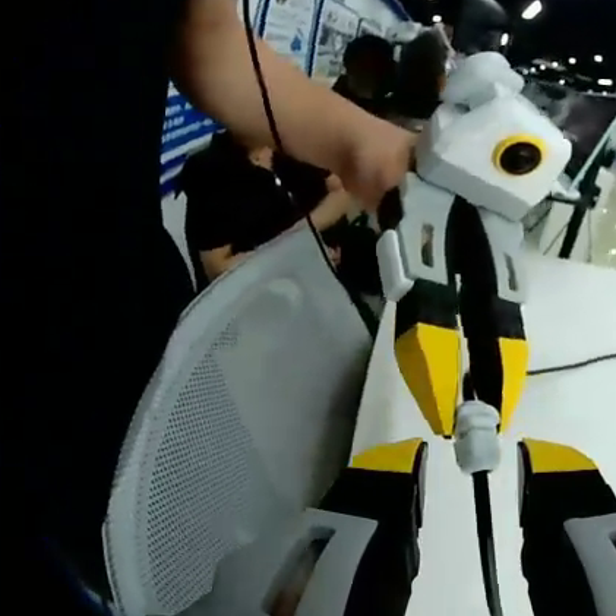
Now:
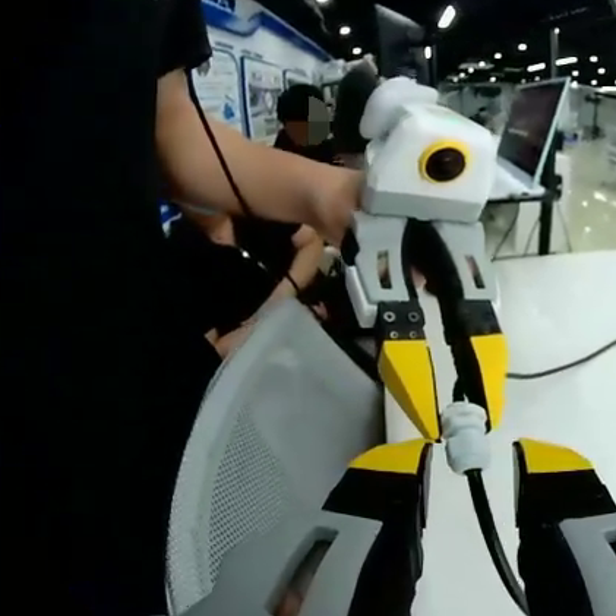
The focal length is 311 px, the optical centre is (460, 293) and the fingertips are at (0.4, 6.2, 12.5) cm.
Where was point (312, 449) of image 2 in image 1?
[291, 384]
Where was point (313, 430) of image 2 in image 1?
[296, 363]
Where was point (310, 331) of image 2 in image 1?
[318, 270]
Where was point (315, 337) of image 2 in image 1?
[322, 277]
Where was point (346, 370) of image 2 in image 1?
[344, 316]
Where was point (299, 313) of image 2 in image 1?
[309, 249]
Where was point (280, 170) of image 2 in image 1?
[329, 114]
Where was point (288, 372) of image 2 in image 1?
[287, 304]
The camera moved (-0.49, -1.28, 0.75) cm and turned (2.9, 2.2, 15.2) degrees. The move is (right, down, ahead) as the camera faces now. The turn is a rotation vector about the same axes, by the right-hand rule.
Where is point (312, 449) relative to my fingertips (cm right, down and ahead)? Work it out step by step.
In image 1: (291, 384)
Lens distortion: too large to triangulate
Estimated depth ≈ 25.4 cm
Right of the camera ≈ -14.6 cm
Down from the camera ≈ 15.5 cm
Offset = (right, down, depth) - fingertips = (-14.6, 15.5, 25.4) - (0.4, 6.2, 12.5) = (-15.0, 9.3, 12.9) cm
Would closing now pinch that exact spot? no
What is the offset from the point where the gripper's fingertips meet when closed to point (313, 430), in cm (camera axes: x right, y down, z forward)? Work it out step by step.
In image 1: (296, 363)
Lens distortion: too large to triangulate
Estimated depth ≈ 26.8 cm
Right of the camera ≈ -14.9 cm
Down from the camera ≈ 14.0 cm
Offset = (right, down, depth) - fingertips = (-14.9, 14.0, 26.8) - (0.4, 6.2, 12.5) = (-15.3, 7.8, 14.3) cm
Would closing now pinch that exact spot? no
